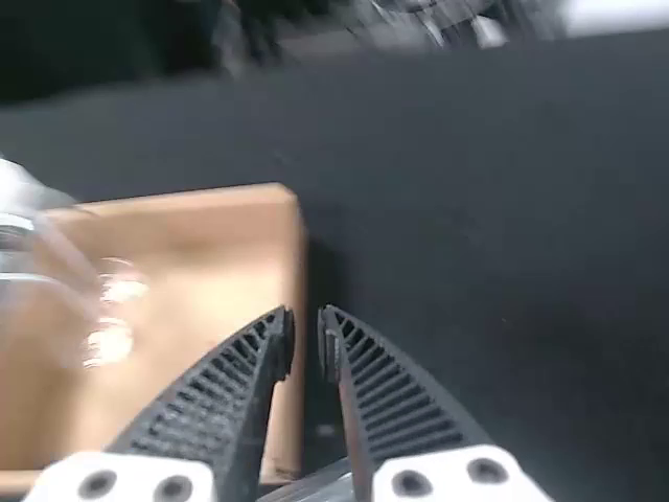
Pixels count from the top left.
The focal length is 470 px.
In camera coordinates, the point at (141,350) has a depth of 30 cm.
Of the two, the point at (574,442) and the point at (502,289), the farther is the point at (502,289).
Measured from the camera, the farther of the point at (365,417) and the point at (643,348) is the point at (643,348).
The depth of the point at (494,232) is 30 cm.
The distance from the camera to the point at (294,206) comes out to 28 cm.
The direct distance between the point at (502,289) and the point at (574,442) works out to 9 cm.
